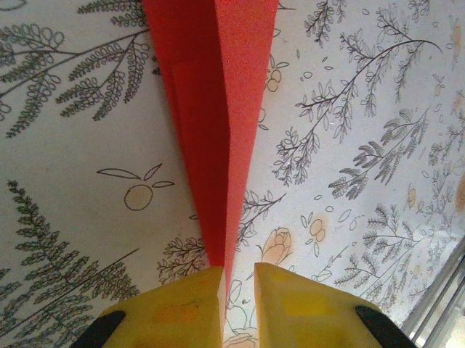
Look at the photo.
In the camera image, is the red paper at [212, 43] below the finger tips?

no

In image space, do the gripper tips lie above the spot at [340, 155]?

no

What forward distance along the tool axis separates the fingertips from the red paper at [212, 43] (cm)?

2.4 centimetres

